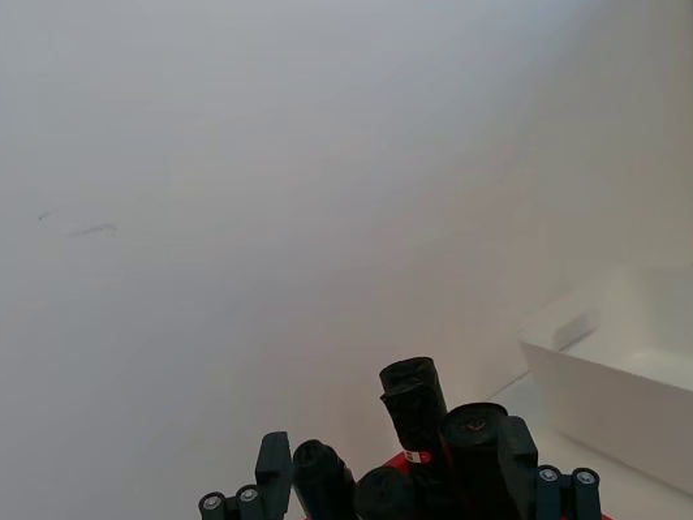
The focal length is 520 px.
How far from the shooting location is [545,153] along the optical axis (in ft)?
2.063

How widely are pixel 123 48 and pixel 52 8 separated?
0.054 metres

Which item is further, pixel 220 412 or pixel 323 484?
pixel 220 412

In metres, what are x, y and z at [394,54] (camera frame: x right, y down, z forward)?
(0.050, -0.214, 0.537)

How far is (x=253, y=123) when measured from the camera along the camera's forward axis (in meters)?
0.485

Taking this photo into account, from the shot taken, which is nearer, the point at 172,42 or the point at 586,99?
the point at 172,42

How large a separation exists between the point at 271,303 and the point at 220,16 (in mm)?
264

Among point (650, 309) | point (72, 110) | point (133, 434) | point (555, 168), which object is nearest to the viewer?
point (72, 110)

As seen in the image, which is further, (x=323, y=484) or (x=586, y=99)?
(x=586, y=99)

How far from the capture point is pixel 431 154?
0.564 metres

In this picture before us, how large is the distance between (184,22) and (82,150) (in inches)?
5.52

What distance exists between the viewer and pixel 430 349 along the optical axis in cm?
58.4

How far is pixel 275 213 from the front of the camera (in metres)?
0.499

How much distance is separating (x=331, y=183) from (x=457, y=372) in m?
0.270

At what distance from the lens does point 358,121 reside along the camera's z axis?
52.7 centimetres

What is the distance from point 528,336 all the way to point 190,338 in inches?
13.29

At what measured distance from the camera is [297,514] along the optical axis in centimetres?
53.3

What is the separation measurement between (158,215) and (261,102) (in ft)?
0.461

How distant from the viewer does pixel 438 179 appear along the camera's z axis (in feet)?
1.870

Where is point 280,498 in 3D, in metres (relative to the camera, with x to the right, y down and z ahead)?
(-0.021, 0.076, 0.162)

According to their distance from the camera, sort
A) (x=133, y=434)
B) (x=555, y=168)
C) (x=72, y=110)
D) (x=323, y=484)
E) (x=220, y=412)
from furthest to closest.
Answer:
(x=555, y=168) → (x=220, y=412) → (x=133, y=434) → (x=72, y=110) → (x=323, y=484)

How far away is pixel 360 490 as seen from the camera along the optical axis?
294mm

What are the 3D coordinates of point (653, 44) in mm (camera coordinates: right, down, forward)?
(426, -299, 692)
